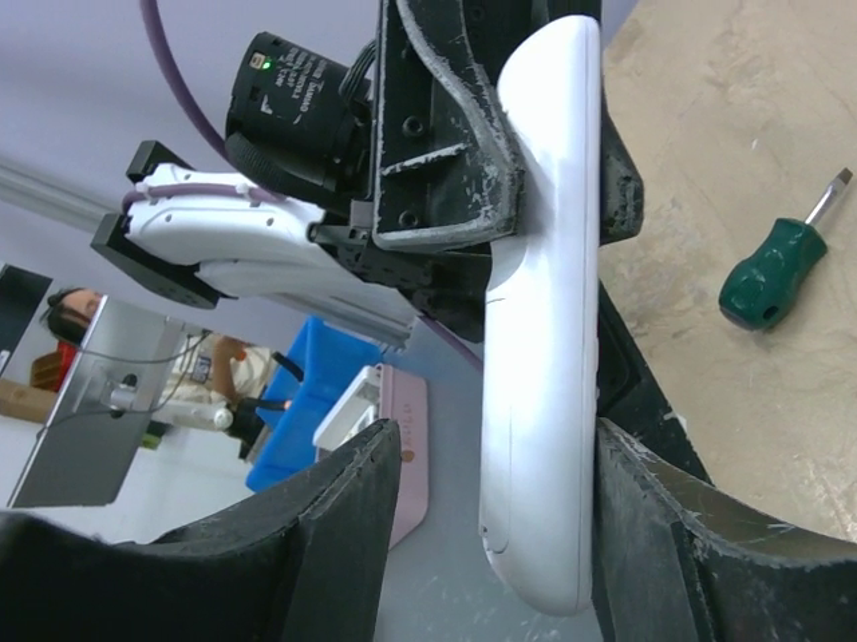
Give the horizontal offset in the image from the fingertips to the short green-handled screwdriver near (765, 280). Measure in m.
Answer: Right by 0.138 meters.
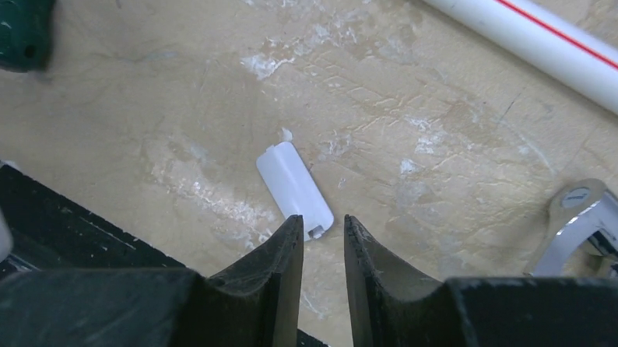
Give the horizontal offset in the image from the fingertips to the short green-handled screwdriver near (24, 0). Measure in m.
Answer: Left by 0.190 meters.
